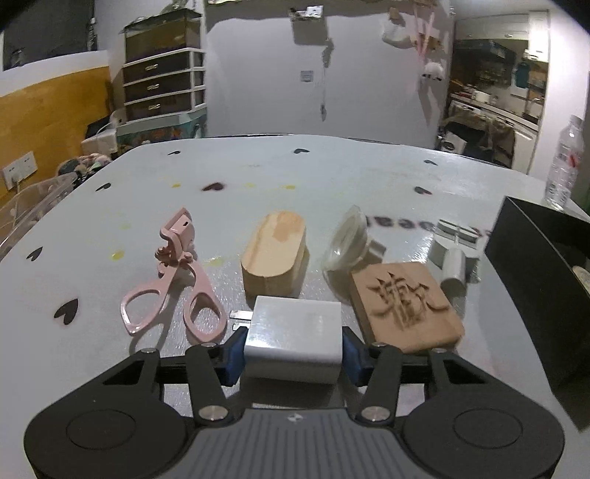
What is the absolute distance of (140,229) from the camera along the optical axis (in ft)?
0.891

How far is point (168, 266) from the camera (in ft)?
0.640

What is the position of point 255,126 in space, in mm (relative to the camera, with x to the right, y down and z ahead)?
(-183, -680, 1182)

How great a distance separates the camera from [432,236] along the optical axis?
0.886ft

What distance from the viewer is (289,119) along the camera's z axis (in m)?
1.158

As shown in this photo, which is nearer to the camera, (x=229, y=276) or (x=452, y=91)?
(x=229, y=276)

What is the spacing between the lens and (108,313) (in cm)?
18.1

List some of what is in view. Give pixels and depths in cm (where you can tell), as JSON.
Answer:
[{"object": "pink eyelash curler", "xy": [163, 284], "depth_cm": 18.0}, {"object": "white plug charger", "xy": [295, 343], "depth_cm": 12.5}, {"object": "oval wooden block", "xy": [275, 254], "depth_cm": 19.9}, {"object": "white plastic clip", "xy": [455, 254], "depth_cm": 20.3}, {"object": "clear suction cup", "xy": [349, 240]}, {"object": "black box", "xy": [535, 280]}]

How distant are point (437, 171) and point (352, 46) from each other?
93.0 centimetres

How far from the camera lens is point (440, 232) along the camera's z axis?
0.812 feet

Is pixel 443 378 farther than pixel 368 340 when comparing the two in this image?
No

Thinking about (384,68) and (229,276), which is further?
(384,68)

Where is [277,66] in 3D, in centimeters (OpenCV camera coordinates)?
(-7.7, -90.9, 99.6)

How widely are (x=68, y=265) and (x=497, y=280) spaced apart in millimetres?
443

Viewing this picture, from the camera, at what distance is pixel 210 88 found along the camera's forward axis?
106.0 cm

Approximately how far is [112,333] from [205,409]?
15.3cm

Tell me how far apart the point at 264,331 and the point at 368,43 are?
4.328 ft

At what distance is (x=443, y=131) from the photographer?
1.096 metres
